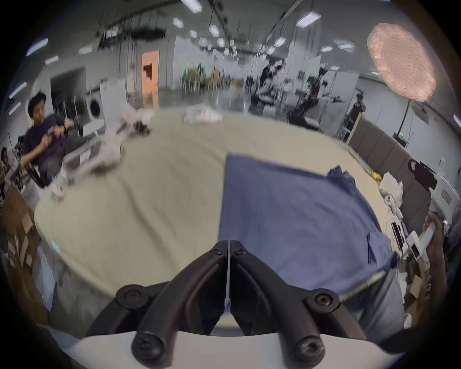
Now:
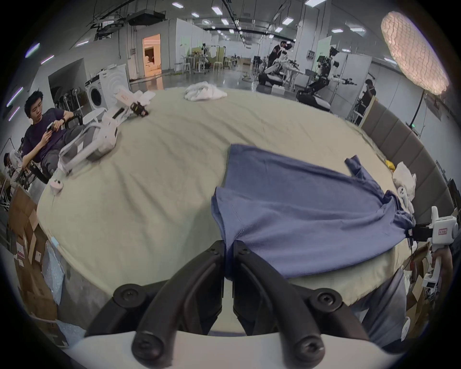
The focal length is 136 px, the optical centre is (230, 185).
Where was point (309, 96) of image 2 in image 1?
[299, 116]
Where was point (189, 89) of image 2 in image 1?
[187, 111]
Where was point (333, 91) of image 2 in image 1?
[322, 110]
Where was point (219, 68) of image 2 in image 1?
[214, 88]
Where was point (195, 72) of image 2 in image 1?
[190, 92]
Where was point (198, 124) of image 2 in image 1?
[198, 145]
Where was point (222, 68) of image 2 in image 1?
[216, 88]
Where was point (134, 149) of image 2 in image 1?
[138, 165]
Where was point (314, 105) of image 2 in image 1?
[303, 125]
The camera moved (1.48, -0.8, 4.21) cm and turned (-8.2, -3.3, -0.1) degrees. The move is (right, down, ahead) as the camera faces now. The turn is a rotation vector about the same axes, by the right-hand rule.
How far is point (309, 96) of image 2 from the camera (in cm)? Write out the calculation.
Same point in image 1: (299, 116)
Lens distortion: too large to triangulate
Estimated depth ≈ 188.0 cm
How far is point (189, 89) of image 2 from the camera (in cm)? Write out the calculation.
Same point in image 1: (187, 111)
Lens distortion: too large to triangulate
Estimated depth ≈ 65.7 cm
